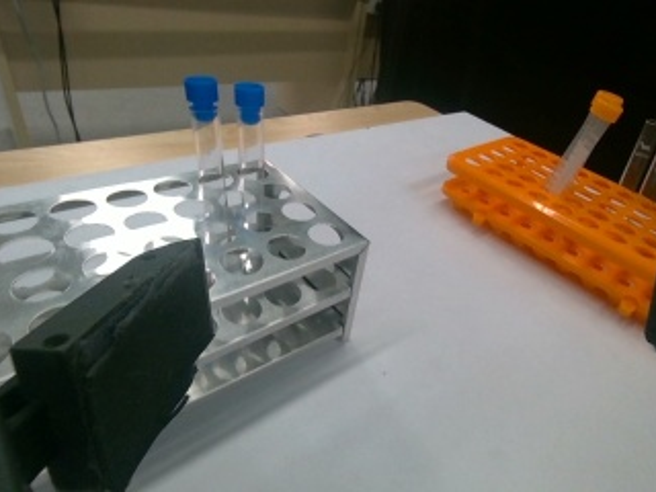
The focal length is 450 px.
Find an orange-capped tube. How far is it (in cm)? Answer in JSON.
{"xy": [605, 107], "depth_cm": 32.9}
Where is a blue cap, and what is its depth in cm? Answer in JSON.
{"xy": [247, 89], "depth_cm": 23.2}
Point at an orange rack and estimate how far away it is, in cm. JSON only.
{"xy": [597, 230], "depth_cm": 33.7}
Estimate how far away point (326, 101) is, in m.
1.898
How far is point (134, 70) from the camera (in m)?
1.381
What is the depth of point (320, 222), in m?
0.236
